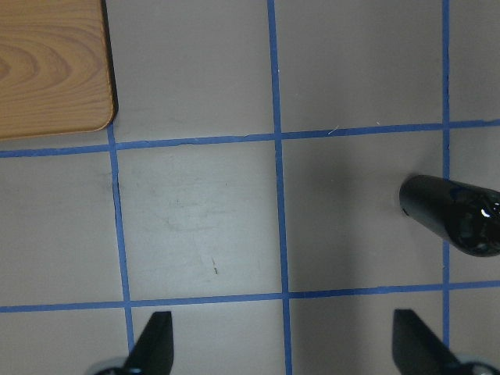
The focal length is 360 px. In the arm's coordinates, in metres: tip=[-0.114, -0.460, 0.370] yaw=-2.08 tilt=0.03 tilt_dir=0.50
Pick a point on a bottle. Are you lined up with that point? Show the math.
Bottle: at (458, 211)
Going straight down, the gripper lands at: (266, 204)
Offset right in the picture ≈ 0.196 m
Offset up in the picture ≈ 0.013 m
Picture right, in the arm's axes = (cos(yaw), sin(yaw)) = (cos(-2.08), sin(-2.08)) = (-0.487, -0.873)
Picture up, in the arm's axes = (-sin(yaw), cos(yaw)) = (0.873, -0.487)
Move = offset right × picture right + offset up × picture up = 0.196 × (-0.487, -0.873) + 0.013 × (0.873, -0.487) = (-0.084, -0.177) m
New position = tip + move = (-0.114, -0.460) + (-0.084, -0.177) = (-0.198, -0.637) m
Length of the move = √((-0.084)² + (-0.177)²) = 0.196 m
Lined up (within 0.02 m)? 0.196 ≥ 0.02, so no
